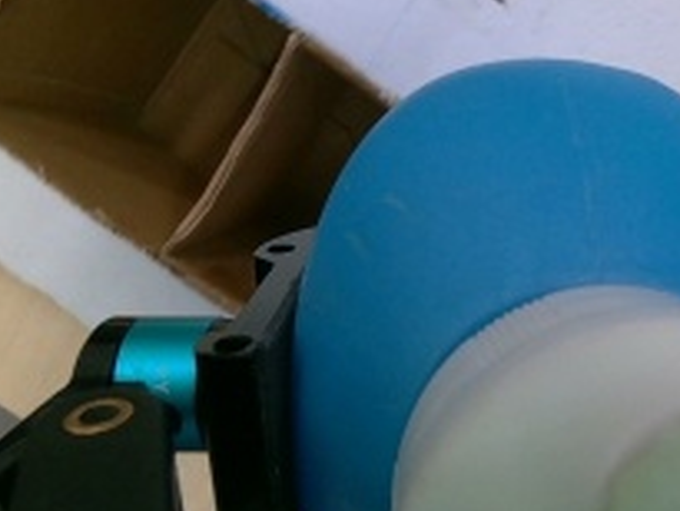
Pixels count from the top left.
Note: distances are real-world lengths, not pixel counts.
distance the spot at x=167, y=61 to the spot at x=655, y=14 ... 0.278 meters
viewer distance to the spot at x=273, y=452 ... 0.087 meters
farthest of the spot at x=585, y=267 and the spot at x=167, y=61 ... the spot at x=167, y=61
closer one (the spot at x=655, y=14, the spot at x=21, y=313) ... the spot at x=655, y=14
